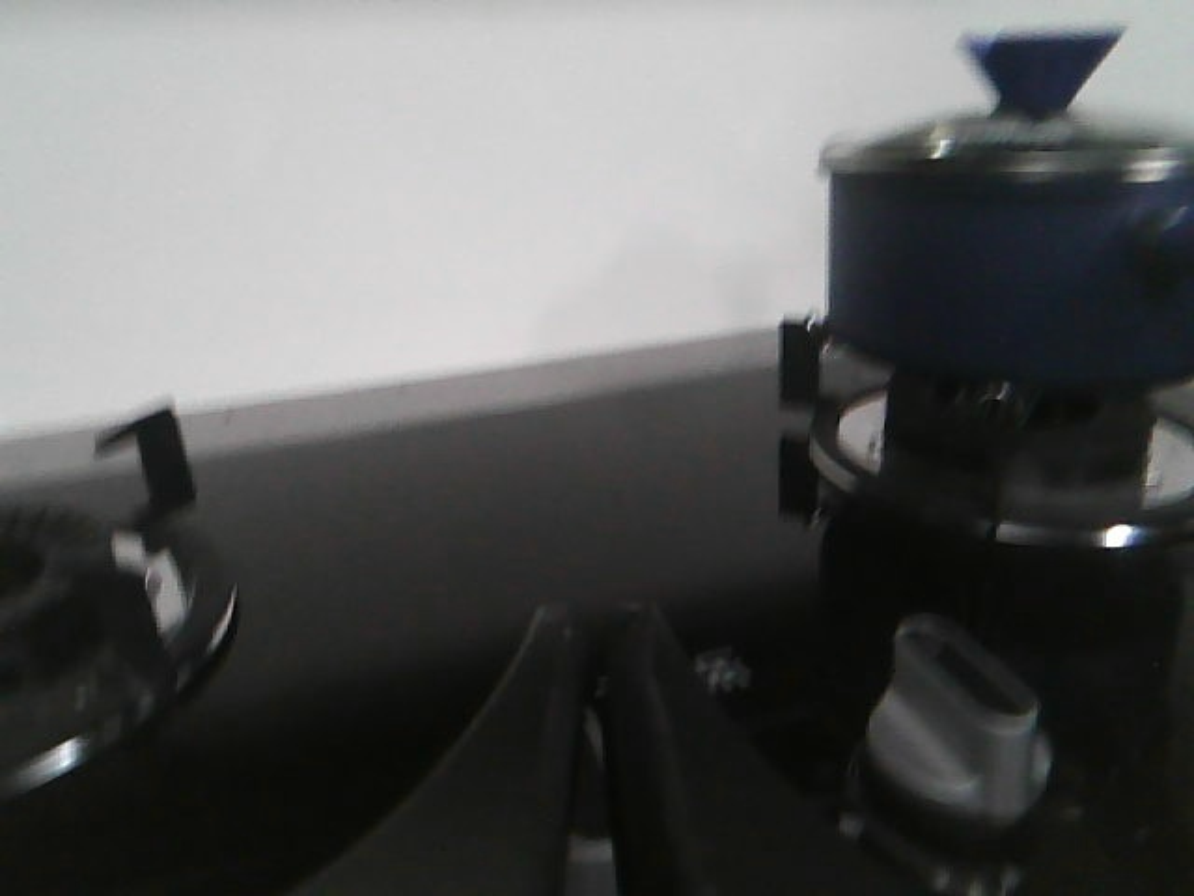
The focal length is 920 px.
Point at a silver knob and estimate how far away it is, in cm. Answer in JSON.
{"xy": [956, 738], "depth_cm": 22.3}
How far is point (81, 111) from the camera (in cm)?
48.0
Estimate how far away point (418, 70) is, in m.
0.529
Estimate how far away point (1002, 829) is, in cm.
22.6
